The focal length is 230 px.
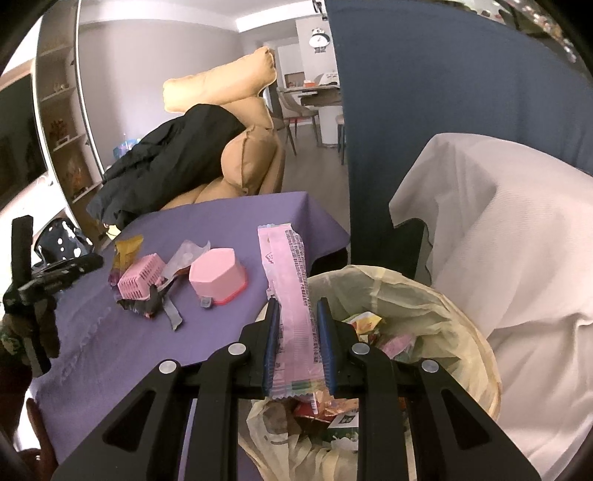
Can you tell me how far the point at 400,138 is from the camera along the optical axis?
0.346 meters

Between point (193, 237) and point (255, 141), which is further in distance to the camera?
point (255, 141)

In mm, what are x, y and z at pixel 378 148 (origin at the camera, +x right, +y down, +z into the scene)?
(149, -184, 371)

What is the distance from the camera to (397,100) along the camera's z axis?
302 millimetres

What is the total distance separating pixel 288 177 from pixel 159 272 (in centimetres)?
194.6

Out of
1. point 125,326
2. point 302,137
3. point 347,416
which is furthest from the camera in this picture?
point 302,137

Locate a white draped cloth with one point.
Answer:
[519, 241]

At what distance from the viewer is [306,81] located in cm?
234.7

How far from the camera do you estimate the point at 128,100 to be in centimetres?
151.0

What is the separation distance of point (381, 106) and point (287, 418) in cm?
44.9

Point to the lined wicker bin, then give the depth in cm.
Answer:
(478, 352), 14.6 cm

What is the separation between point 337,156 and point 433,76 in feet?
7.399

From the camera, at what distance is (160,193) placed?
1.988ft

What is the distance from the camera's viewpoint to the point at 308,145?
2.942 m

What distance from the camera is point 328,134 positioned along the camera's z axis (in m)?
2.598

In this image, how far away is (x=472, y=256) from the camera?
0.554 feet

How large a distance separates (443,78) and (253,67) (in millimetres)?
909

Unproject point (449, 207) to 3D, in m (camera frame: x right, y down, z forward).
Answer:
(0.197, -0.054, 0.245)

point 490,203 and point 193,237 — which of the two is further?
point 193,237

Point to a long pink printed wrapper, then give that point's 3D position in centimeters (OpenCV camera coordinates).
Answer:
(293, 292), at (-0.2, 2.3, 11.7)
